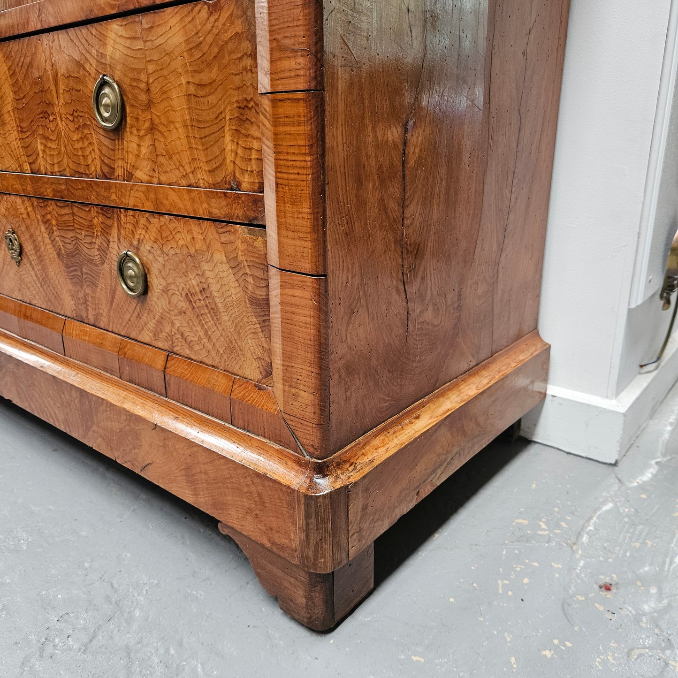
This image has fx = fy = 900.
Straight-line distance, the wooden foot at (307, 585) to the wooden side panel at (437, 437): 25 cm.
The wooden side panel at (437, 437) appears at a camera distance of 113 cm.
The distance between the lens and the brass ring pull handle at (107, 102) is 108 cm.
